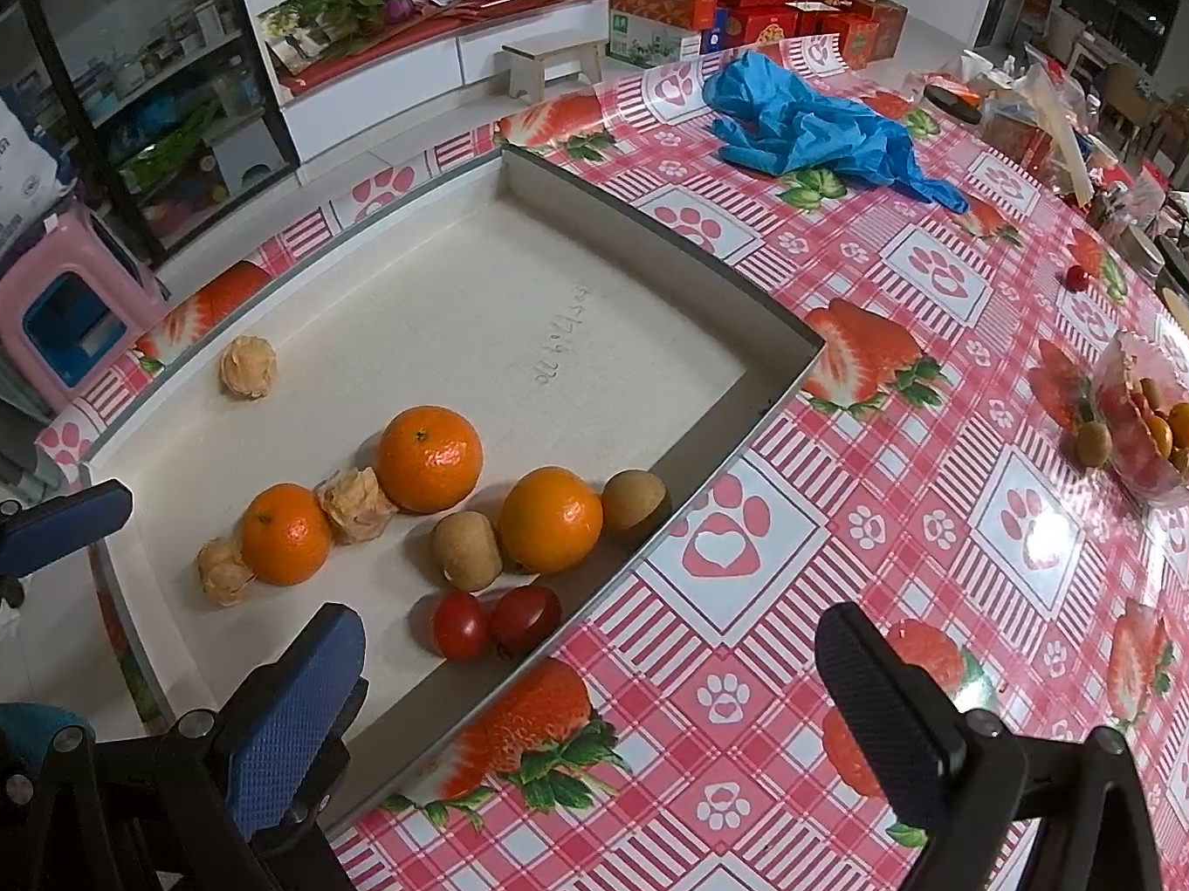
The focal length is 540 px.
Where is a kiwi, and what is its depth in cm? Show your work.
Pixel: (462, 538)
Edges: (454, 513), (479, 590)
Size in pixels = √((479 − 454)² + (590 − 513)²) = 81 px
True size ≈ 2.7 cm
Distance from the camera = focal length × true size ÷ size in pixels = 540 × 2.7 ÷ 81 = 18.0 cm
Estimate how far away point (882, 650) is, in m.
0.075
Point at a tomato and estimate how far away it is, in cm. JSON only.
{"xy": [457, 621], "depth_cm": 16.6}
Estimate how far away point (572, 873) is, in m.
0.144
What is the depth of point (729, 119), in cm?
33.6
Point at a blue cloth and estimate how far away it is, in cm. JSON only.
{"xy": [792, 129], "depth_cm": 31.3}
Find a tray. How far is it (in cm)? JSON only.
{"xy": [443, 298], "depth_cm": 25.2}
